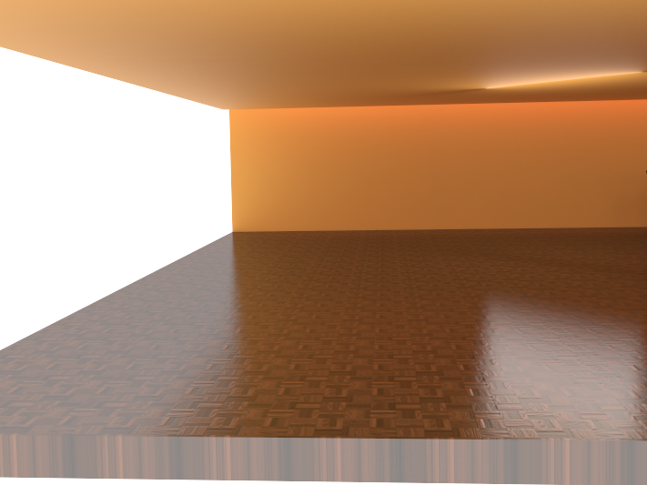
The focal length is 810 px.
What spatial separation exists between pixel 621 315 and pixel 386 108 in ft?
21.3

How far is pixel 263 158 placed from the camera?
37.4ft

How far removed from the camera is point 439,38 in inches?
180

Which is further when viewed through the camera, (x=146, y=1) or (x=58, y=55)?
(x=58, y=55)

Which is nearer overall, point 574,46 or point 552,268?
point 574,46

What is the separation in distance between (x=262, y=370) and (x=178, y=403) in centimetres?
61

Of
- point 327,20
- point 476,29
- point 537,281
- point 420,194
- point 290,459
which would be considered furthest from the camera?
point 420,194

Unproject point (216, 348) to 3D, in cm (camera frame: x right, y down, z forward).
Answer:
(-60, 59, 453)

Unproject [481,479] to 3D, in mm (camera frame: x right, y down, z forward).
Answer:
(587, 879, 3040)

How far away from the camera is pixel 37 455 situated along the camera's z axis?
10.4 ft

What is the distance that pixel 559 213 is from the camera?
440 inches

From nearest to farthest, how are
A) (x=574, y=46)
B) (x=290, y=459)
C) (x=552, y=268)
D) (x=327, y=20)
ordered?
(x=290, y=459) < (x=327, y=20) < (x=574, y=46) < (x=552, y=268)

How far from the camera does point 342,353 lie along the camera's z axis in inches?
171

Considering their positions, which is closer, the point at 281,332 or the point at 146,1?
the point at 146,1

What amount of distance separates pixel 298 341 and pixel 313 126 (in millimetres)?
7002

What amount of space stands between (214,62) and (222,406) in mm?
2806

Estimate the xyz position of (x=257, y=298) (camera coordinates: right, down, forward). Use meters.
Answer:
(-0.49, 0.42, 6.10)

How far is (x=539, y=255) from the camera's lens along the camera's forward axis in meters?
8.30

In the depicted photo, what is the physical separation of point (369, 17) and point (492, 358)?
1.83m

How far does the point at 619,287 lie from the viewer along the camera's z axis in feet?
20.6

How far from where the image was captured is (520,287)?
6372 millimetres

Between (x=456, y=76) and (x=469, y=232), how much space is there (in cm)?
420

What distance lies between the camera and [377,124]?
1123cm
